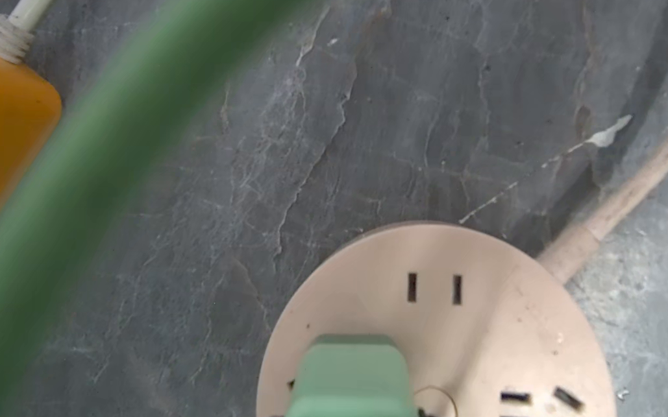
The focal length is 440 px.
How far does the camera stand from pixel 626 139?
5.63 inches

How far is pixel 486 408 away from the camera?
4.79 inches

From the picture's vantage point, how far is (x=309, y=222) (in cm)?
15.6

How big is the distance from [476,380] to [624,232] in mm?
73

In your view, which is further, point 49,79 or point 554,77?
point 49,79

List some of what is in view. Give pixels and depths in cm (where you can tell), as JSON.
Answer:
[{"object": "round socket hub", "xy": [476, 332], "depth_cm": 12.3}, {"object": "green cable", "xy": [138, 63]}]

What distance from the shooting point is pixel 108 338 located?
0.17 metres

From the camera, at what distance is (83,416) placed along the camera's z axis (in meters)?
0.17

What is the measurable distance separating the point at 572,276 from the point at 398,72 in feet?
0.29

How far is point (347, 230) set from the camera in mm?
154

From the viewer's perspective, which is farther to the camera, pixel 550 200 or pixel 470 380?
pixel 550 200

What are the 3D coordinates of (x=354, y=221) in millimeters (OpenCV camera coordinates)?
(8, 4, 154)

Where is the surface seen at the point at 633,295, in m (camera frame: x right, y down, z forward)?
(0.101, 0.027, 0.143)

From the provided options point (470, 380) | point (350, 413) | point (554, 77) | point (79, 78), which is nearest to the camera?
point (350, 413)

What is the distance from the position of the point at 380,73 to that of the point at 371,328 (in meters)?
0.08

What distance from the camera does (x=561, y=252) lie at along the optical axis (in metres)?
0.15

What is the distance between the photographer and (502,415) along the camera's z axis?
12.1 centimetres
